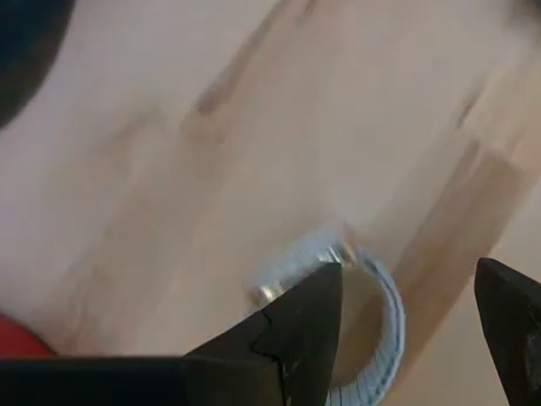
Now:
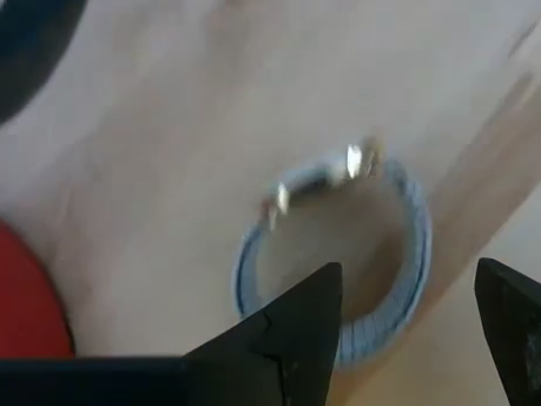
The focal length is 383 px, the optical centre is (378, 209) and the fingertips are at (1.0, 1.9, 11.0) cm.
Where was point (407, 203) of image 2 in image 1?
[379, 279]
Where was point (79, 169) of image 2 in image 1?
[88, 276]
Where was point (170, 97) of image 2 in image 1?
[160, 201]
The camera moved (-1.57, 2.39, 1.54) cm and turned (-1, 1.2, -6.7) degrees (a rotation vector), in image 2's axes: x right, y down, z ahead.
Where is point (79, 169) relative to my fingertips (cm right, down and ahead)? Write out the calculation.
In image 1: (88, 276)
Lens distortion: small
Without the rotation = (88, 276) rotated by (1, -1.2, 6.7) degrees = (70, 235)
Parallax in y = 235 - 169 = 66 px
Pixels from centre = 235 - 209 = 26 px
Depth = (focal length · move down - pixels from centre · move ahead) / parallax = (383 · 2.39 - 26 · 1.54) / 66 = (915.37 - 40.04) / 66 = 875.33 / 66 = 13.3 cm
Right of the camera = (x - centre x) · depth / focal length = (79 - 378) · 13.3 / 383 = -10.4 cm
Down from the camera = (y - centre y) · depth / focal length = (169 - 209) · 13.3 / 383 = -1.4 cm
Offset = (right, down, depth) - fingertips = (-10.4, -1.4, 13.3) - (1.0, 1.9, 11.0) = (-11.4, -3.3, 2.3) cm
Between the fingers? no
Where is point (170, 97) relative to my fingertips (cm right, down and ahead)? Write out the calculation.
In image 1: (160, 201)
Lens distortion: small
Without the rotation = (160, 201) rotated by (1, -1.2, 6.7) degrees = (152, 168)
Parallax in y = 168 - 97 = 71 px
Pixels from centre = 168 - 209 = -41 px
Depth = (focal length · move down - pixels from centre · move ahead) / parallax = (383 · 2.39 - (-41) · 1.54) / 71 = (915.37 - (-63.14)) / 71 = 978.51 / 71 = 13.8 cm
Right of the camera = (x - centre x) · depth / focal length = (170 - 378) · 13.8 / 383 = -7.5 cm
Down from the camera = (y - centre y) · depth / focal length = (97 - 209) · 13.8 / 383 = -4.0 cm
Offset = (right, down, depth) - fingertips = (-7.5, -4.0, 13.8) - (1.0, 1.9, 11.0) = (-8.5, -5.9, 2.8) cm
Between the fingers? no
